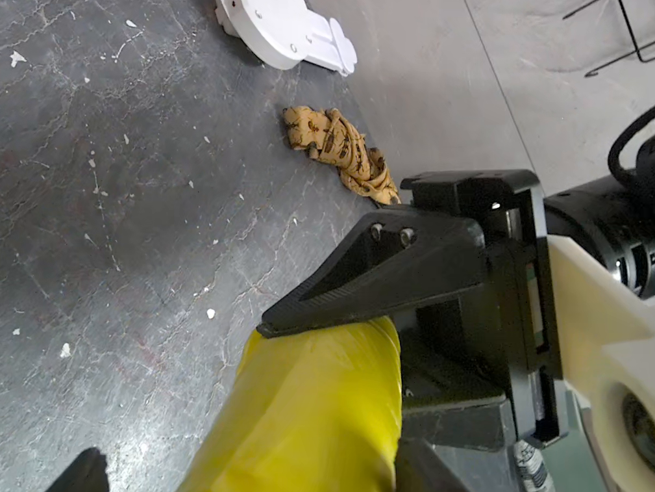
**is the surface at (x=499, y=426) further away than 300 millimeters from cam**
no

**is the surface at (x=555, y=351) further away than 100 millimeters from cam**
yes

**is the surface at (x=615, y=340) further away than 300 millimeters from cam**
no

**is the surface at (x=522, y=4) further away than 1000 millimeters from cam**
no

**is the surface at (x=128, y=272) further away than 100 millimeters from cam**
yes

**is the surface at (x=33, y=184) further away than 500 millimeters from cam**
no

